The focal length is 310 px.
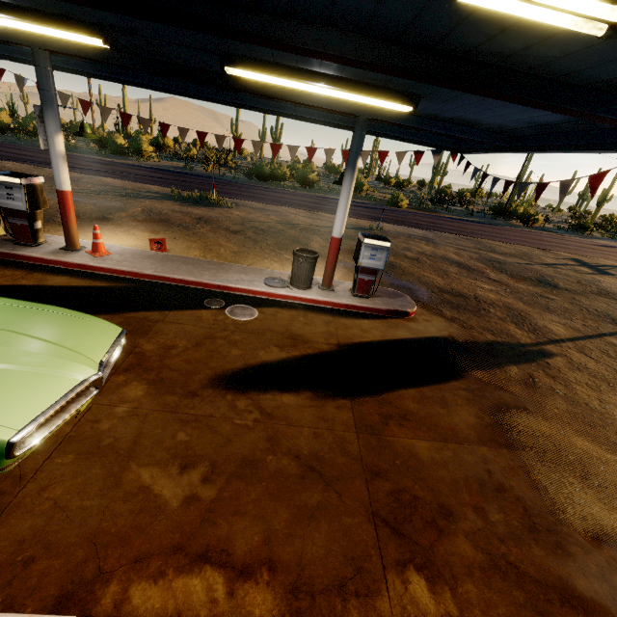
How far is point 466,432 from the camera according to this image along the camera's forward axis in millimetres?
4559

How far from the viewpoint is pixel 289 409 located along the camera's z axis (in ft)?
14.2

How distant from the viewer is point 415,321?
7.71 m

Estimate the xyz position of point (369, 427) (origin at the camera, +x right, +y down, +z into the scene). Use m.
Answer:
(0.87, 1.69, 4.37)

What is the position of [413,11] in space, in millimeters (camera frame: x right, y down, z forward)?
(797, -2267, 2352)

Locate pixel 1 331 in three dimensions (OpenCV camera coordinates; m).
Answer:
(-3.23, 0.24, 3.25)

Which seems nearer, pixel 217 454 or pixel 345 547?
pixel 345 547

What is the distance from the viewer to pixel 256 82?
6.02 m

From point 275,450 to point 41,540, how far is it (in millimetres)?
2153

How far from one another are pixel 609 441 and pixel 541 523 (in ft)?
8.91

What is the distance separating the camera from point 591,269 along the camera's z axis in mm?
15883

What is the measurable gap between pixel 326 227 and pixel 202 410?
39.8 feet

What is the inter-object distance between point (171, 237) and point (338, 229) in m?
5.85

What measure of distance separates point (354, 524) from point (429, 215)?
25.4 m

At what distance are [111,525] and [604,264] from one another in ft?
79.5

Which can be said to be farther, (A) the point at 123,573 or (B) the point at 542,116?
(B) the point at 542,116

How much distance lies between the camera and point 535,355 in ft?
23.3

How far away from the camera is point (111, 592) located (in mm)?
2348

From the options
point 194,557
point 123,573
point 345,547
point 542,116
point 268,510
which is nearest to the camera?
point 123,573

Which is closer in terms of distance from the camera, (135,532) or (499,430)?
(135,532)

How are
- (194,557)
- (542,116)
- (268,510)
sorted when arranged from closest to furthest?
(194,557)
(268,510)
(542,116)

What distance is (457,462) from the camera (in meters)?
4.09

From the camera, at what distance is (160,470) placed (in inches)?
130
